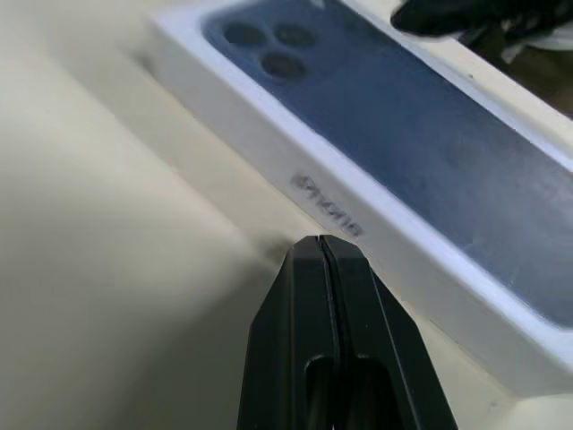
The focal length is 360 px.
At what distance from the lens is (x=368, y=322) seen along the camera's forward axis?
0.06 meters

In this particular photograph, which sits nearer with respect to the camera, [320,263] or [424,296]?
[320,263]

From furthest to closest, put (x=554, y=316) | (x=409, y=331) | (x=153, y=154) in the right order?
(x=153, y=154), (x=554, y=316), (x=409, y=331)

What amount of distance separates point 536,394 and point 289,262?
82 millimetres

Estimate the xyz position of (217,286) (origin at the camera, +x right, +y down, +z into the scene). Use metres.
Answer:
(-0.019, 0.018, 0.095)

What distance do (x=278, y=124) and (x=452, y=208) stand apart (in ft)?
0.18

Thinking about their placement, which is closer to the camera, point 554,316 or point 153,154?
point 554,316

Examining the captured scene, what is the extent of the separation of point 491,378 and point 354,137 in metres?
0.08

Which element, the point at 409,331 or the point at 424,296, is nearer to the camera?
the point at 409,331

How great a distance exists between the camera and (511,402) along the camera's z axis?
98mm

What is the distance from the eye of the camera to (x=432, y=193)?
3.91 inches

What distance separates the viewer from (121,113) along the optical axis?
115mm

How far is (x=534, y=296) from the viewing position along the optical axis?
89 mm

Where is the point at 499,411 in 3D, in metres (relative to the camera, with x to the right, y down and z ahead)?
(0.058, 0.053, 0.095)

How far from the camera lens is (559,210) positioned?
0.11 m

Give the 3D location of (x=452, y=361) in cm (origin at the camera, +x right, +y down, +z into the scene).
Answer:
(4.7, 4.0, 9.9)

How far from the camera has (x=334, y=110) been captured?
0.349 feet

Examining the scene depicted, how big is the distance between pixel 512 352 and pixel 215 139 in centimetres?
10.7

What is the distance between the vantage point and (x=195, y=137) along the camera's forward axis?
119 mm

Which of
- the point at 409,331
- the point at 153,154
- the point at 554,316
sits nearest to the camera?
the point at 409,331

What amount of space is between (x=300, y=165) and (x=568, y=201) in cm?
8.9

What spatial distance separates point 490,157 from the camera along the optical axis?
11.6 cm

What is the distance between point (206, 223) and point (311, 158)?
36 mm
